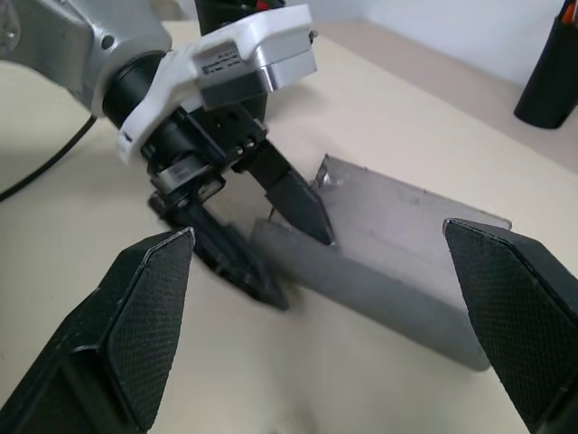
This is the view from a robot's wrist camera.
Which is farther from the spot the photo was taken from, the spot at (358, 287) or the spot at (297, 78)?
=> The spot at (358, 287).
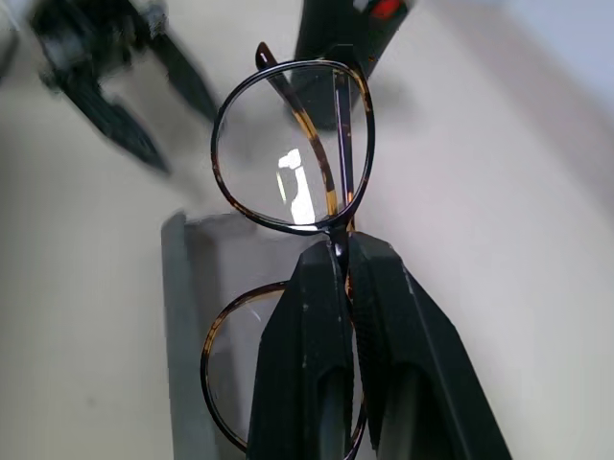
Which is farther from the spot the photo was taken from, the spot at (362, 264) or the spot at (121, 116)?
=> The spot at (121, 116).
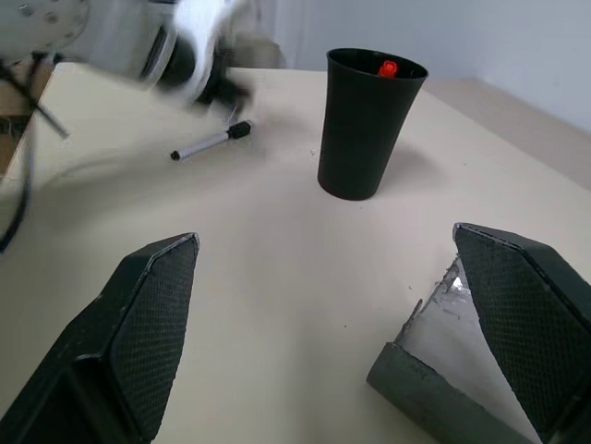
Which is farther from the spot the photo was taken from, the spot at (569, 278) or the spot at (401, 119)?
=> The spot at (401, 119).
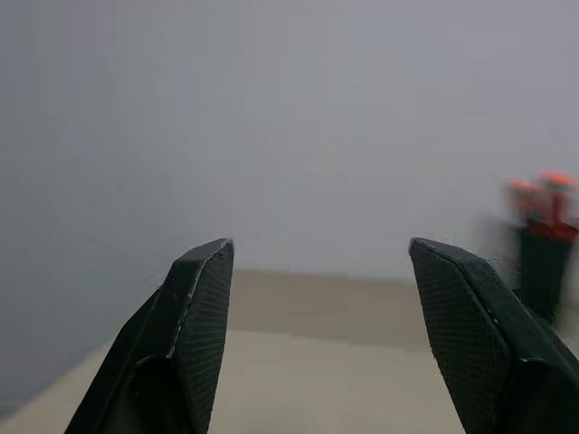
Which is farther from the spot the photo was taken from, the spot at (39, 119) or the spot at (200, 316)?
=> The spot at (39, 119).
